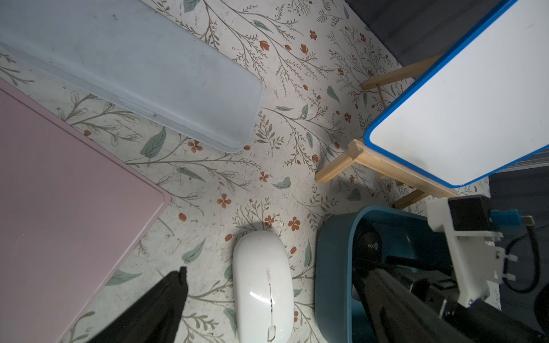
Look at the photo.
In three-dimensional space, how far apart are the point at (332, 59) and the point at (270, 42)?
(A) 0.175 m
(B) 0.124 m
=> B
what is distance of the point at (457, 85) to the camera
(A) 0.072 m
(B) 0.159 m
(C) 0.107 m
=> B
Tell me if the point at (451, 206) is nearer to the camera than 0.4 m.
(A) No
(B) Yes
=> B
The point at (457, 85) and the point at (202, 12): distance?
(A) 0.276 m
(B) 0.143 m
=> A
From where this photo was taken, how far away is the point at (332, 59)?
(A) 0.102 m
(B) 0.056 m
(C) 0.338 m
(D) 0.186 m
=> C
